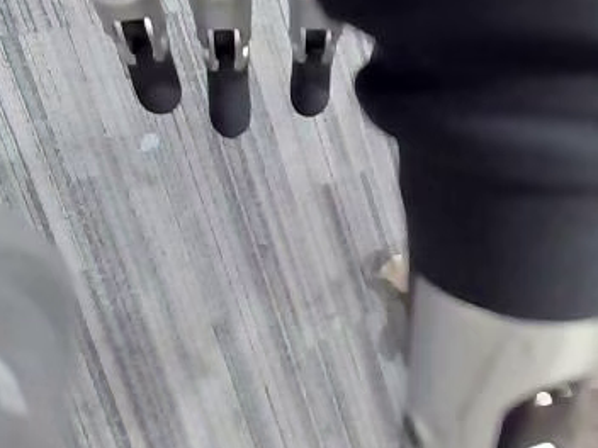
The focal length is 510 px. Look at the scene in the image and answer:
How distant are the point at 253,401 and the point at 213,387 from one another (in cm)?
6.2

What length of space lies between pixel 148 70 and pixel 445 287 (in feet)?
0.40

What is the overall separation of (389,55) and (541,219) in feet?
0.09

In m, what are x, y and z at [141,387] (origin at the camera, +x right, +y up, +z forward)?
(-0.182, -0.188, 0.600)

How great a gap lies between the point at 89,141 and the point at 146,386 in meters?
0.29

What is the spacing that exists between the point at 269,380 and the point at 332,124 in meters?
0.36

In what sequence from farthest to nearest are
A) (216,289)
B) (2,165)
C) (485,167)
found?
(216,289) > (2,165) > (485,167)

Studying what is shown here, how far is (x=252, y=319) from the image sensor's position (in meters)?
0.67

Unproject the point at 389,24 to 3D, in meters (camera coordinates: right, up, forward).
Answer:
(0.011, 0.024, 0.060)

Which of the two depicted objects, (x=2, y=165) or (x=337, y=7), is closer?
(x=337, y=7)

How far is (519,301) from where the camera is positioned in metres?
0.06

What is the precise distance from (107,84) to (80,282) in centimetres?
22.6

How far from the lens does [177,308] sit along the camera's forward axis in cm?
62.1

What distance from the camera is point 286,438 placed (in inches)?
27.49

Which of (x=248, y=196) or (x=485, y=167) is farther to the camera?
(x=248, y=196)

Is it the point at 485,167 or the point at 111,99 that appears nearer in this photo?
the point at 485,167

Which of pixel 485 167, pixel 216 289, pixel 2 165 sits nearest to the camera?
pixel 485 167

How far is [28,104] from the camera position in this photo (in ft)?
1.74

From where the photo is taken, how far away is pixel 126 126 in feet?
1.92

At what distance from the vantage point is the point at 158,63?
5.99 inches

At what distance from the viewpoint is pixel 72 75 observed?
55.3 cm

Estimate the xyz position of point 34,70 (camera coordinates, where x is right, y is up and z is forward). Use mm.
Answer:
(-285, 166, 534)

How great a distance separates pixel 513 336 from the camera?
0.218ft
